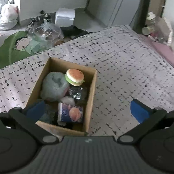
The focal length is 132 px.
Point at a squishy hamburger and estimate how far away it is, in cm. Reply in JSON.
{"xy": [75, 77], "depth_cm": 35.8}
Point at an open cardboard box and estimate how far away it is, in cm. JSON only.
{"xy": [91, 92], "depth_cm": 34.9}
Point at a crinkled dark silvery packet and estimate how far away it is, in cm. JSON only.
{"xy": [78, 93], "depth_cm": 36.6}
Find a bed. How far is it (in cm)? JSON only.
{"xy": [133, 61], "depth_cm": 58.5}
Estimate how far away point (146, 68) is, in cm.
57.0
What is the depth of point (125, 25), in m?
0.775
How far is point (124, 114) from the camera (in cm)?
40.4
